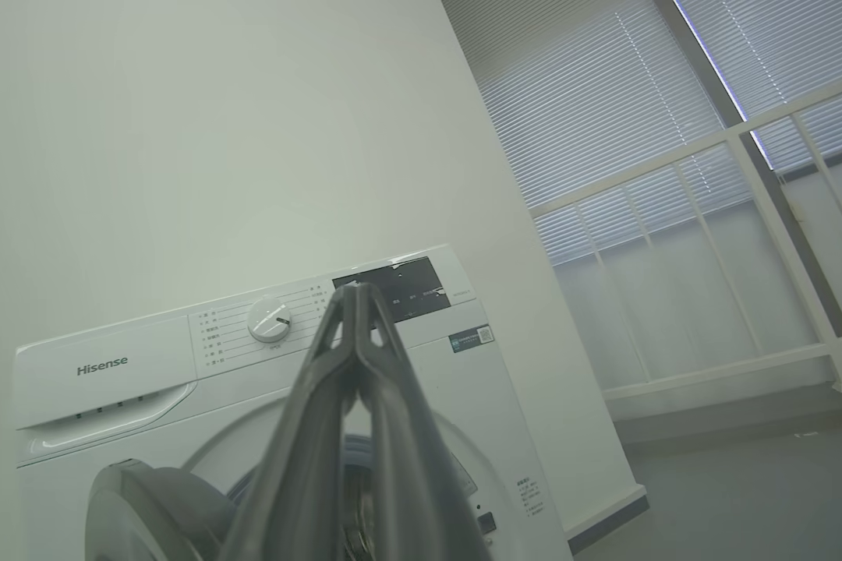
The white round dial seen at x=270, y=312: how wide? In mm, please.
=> 55 millimeters
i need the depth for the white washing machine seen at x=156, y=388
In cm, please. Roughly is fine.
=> 44 centimeters
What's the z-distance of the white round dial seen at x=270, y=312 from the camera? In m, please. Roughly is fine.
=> 0.49 meters
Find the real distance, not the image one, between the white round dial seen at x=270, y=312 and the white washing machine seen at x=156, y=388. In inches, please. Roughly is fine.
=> 6 inches
